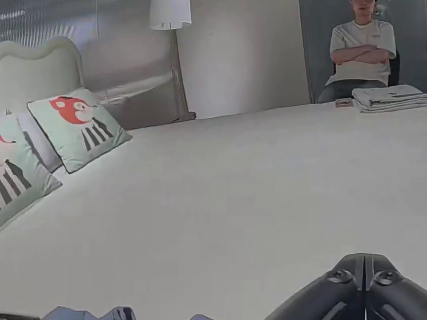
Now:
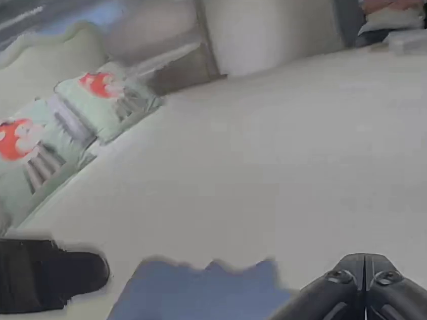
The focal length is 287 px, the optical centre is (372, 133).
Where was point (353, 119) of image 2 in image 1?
[316, 177]
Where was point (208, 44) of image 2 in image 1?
[179, 79]
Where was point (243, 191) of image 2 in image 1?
[209, 242]
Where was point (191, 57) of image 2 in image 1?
[162, 90]
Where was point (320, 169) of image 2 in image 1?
[282, 226]
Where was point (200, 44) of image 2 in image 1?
[172, 77]
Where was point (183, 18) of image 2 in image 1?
[157, 49]
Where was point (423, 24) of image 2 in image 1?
[387, 80]
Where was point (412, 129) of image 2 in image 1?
[370, 191]
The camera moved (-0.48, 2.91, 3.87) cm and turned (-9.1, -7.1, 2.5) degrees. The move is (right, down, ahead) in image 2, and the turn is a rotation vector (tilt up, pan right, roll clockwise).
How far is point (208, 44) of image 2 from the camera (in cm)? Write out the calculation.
Same point in image 1: (179, 79)
Lens distortion: too large to triangulate
Depth by eye ≈ 258.9 cm
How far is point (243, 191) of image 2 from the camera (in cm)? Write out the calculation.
Same point in image 1: (209, 242)
Lens distortion: too large to triangulate
Depth by eye ≈ 39.9 cm
